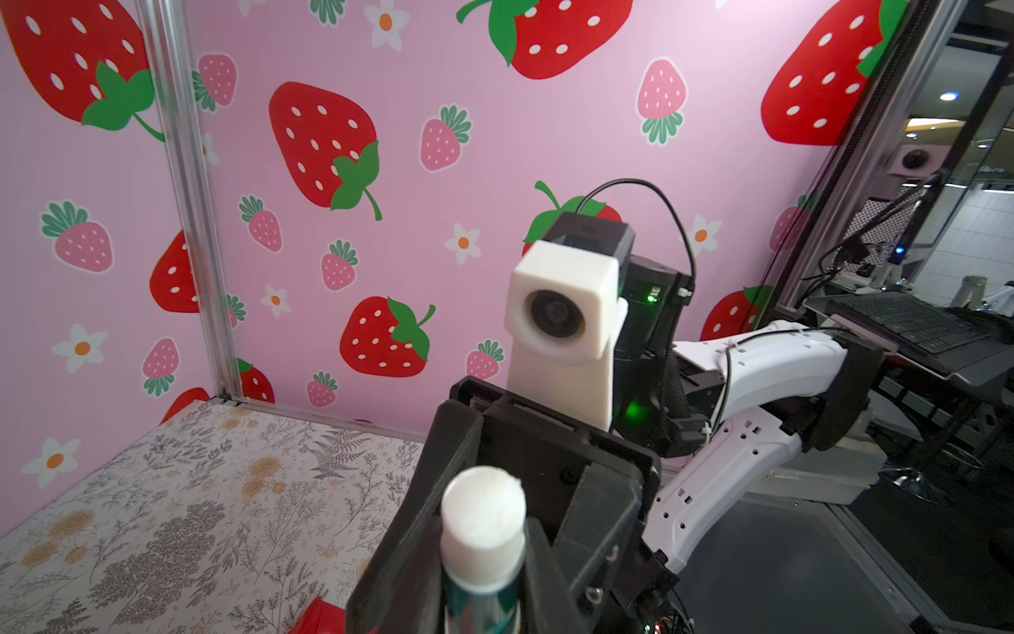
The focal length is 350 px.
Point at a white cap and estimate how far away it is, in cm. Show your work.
Position in the image: (487, 562)
Edge pixels: (443, 529), (523, 530)
Size in pixels = √((523 − 443)² + (530 − 529)²) = 80 px
True size ≈ 1.5 cm
Distance from the camera = focal length × true size ÷ size in pixels = 350 × 1.5 ÷ 80 = 6.6 cm
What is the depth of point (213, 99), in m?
0.544
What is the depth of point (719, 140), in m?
0.494
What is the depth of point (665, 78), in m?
0.473
